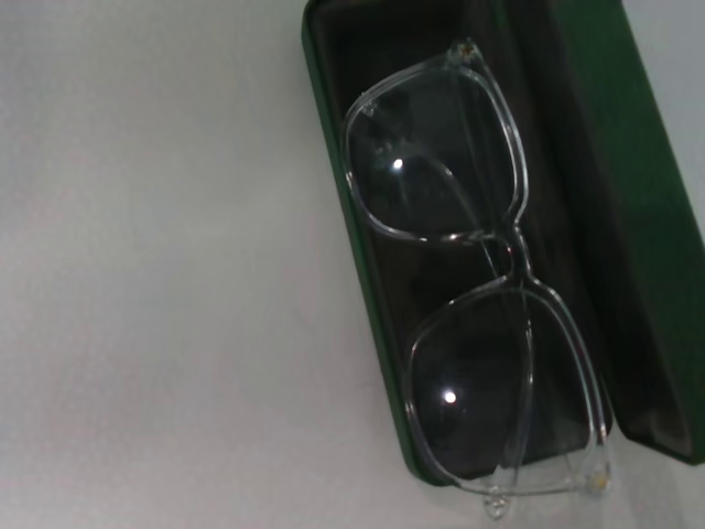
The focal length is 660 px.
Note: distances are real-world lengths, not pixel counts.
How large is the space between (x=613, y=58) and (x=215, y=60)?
0.133 metres

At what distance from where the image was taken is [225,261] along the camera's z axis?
0.719 ft

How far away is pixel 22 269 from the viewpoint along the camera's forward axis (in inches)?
8.19

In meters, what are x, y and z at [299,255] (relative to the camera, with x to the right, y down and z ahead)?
(-0.021, -0.004, 0.224)

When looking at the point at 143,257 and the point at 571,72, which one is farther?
the point at 143,257

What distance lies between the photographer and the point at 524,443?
0.715 ft

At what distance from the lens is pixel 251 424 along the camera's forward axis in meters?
0.210

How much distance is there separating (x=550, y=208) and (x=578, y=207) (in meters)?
0.020

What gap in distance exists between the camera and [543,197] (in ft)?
0.681

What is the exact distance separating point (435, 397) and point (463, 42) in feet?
0.398

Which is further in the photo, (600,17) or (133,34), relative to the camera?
(133,34)

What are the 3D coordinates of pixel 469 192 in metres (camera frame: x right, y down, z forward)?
(0.038, -0.025, 0.228)

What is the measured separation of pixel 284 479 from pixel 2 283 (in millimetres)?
106

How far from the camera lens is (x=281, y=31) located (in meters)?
0.239

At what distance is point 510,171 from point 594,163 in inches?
2.09

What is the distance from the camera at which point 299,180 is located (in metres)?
0.229

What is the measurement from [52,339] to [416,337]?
0.113 m

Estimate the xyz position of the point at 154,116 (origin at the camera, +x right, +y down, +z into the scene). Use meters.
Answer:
(-0.069, -0.050, 0.226)

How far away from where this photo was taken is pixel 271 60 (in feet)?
0.776

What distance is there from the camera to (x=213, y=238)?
0.220 m

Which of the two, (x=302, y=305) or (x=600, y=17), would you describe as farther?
(x=302, y=305)
